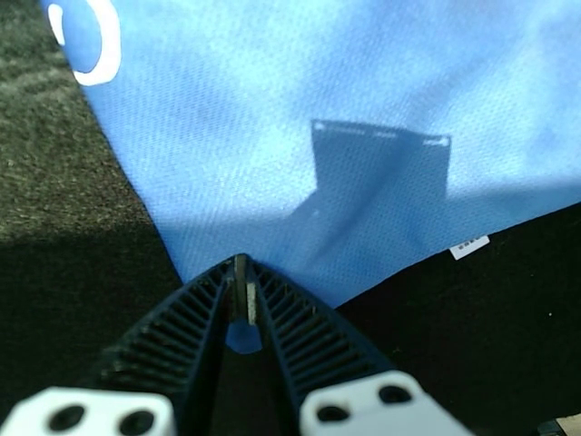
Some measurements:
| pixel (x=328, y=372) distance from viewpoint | 8.7 centimetres |
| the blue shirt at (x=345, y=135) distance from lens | 12.8 centimetres |
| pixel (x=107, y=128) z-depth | 12.5 centimetres |
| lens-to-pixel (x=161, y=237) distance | 13.8 centimetres |
